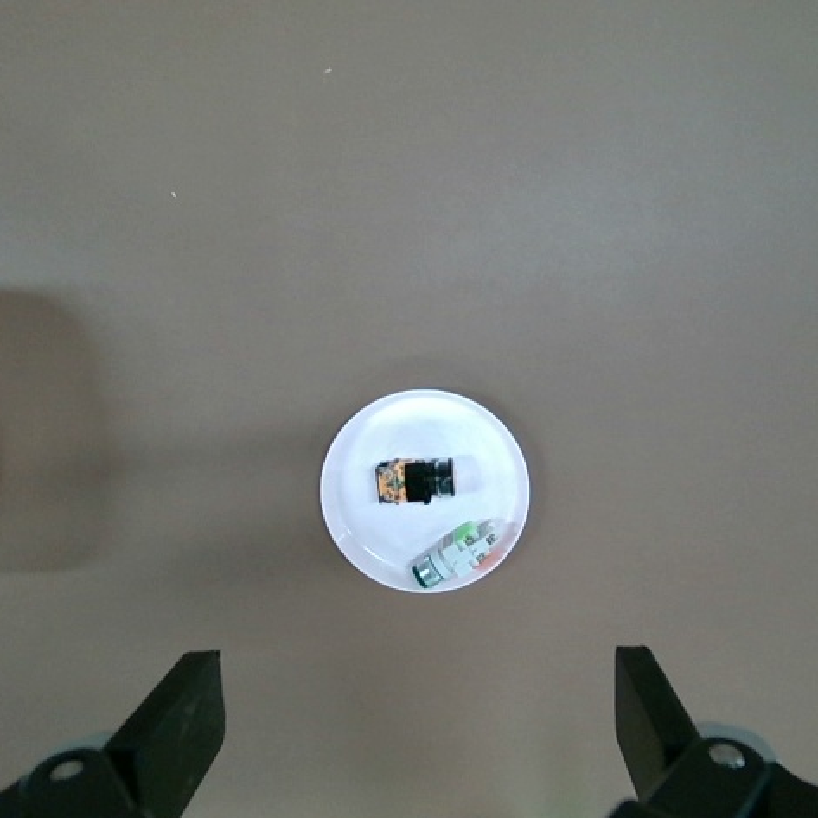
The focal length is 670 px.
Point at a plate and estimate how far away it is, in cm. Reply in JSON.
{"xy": [379, 536], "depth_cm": 61.2}
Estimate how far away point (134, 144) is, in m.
0.56
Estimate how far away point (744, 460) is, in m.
0.60
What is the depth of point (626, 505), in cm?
61.1
